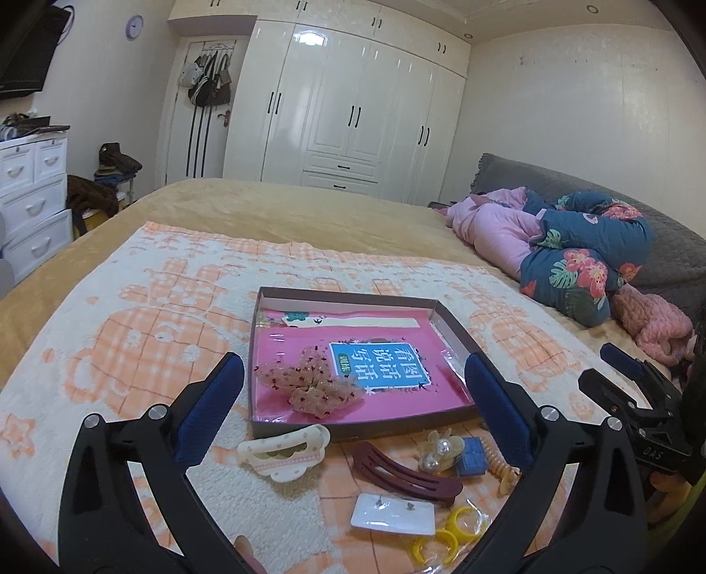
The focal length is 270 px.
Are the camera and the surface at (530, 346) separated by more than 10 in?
yes
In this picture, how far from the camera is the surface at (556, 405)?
~11.5 in
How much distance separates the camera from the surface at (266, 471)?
~6.6 in
